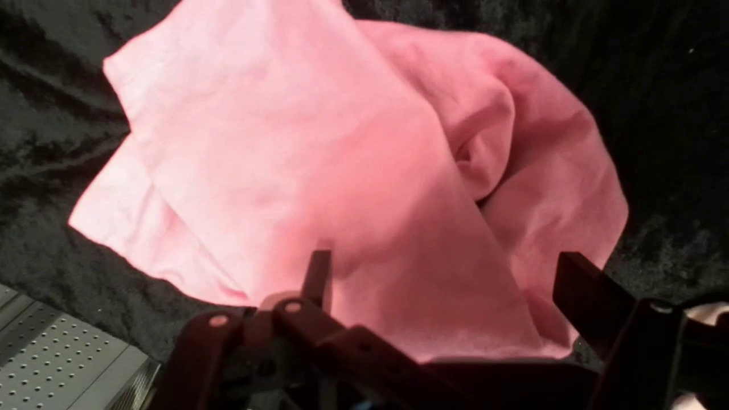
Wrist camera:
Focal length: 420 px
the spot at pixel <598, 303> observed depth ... 5 in
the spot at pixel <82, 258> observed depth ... 9 in
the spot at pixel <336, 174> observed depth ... 7 in
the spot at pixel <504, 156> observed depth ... 7 in
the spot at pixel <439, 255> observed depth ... 6 in
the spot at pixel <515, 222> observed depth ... 7 in
